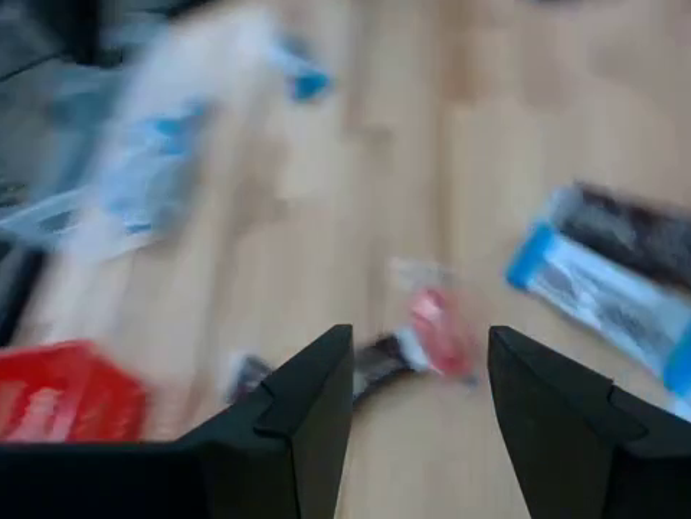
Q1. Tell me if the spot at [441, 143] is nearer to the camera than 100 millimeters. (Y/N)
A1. N.

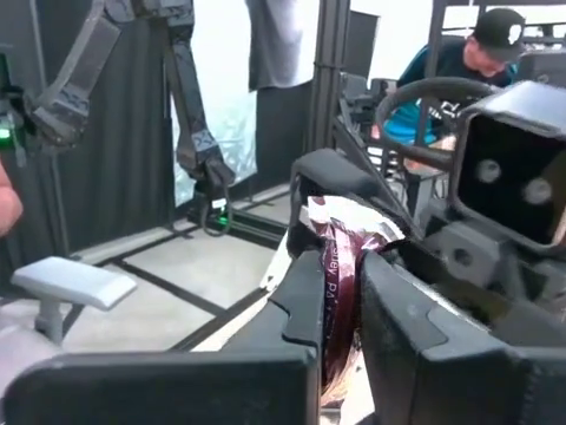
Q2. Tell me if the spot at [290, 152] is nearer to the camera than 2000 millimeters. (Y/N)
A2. N.

